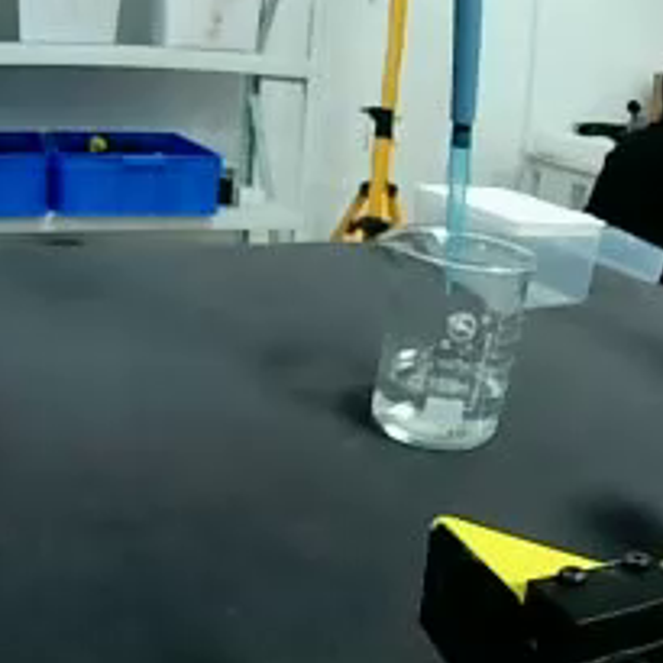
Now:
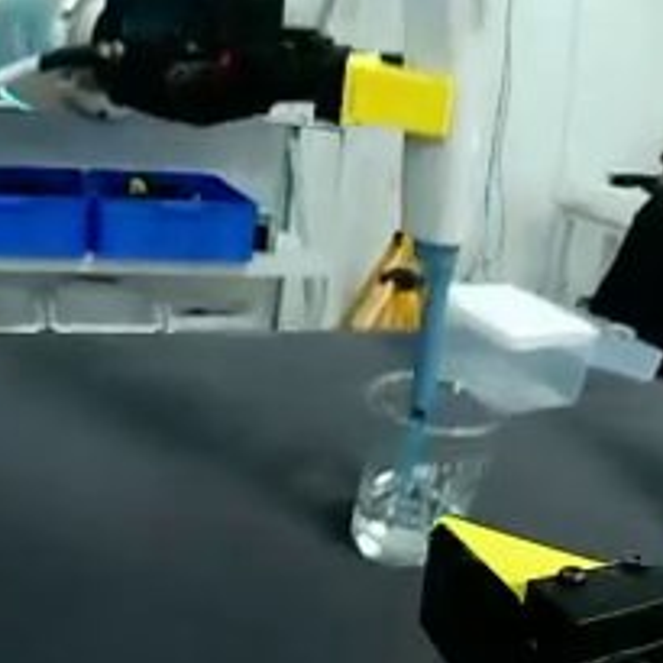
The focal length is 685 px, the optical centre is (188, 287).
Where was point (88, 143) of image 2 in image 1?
[46, 103]
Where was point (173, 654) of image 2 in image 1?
[180, 555]
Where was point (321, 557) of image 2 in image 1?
[345, 443]
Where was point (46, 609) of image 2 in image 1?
[16, 510]
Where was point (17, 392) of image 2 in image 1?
out of view
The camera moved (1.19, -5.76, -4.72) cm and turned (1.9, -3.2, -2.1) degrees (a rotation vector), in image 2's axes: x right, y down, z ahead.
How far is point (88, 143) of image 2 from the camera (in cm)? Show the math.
Match in image 1: (46, 103)
Lens distortion: too large to triangulate
Depth by eye ≈ 222.0 cm
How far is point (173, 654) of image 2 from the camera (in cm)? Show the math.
Match in image 1: (180, 555)
Lens distortion: too large to triangulate
Depth by eye ≈ 24.8 cm
